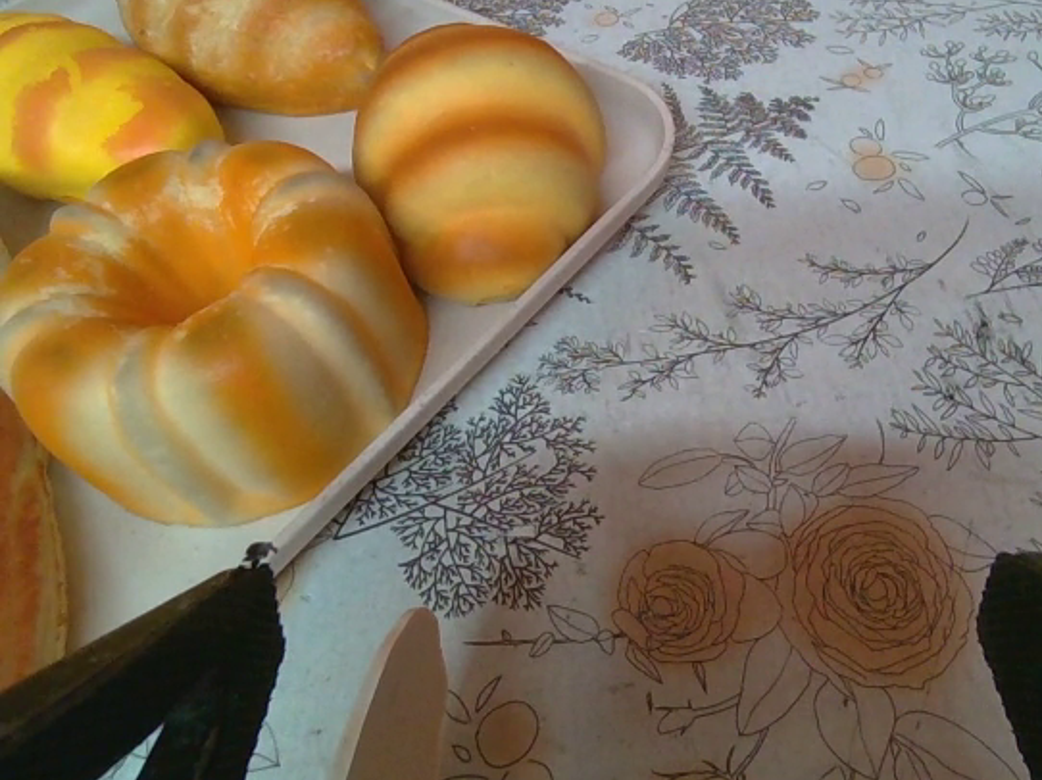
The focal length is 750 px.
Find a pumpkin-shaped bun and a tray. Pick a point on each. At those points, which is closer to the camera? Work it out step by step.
Pumpkin-shaped bun: at (216, 325), depth ≈ 14.6 cm
Tray: at (129, 561), depth ≈ 16.7 cm
Comparison: 14.6 < 16.7
Answer: pumpkin-shaped bun
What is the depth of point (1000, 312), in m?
0.195
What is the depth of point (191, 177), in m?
0.172
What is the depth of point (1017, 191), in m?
0.219
